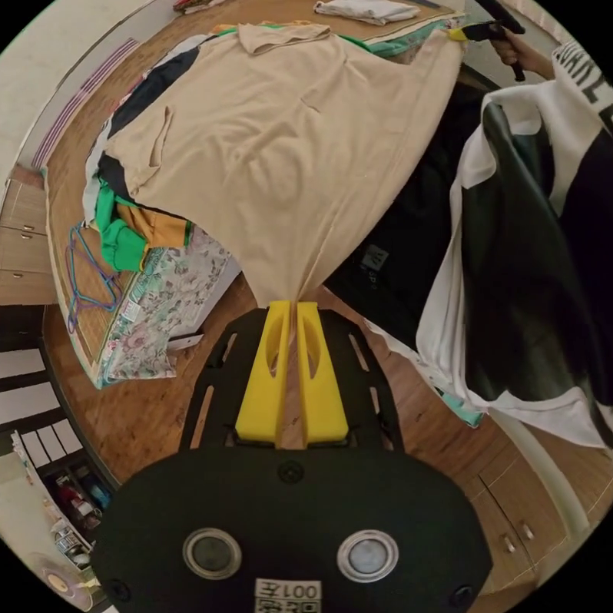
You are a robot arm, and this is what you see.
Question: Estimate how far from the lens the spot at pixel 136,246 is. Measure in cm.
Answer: 33.9 cm

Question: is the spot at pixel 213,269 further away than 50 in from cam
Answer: No

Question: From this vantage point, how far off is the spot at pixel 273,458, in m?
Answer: 0.049 m

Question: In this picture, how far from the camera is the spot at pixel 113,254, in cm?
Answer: 31.8 cm

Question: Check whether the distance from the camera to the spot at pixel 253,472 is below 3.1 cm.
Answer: No

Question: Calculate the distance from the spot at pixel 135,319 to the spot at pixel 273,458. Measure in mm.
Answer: 611 mm

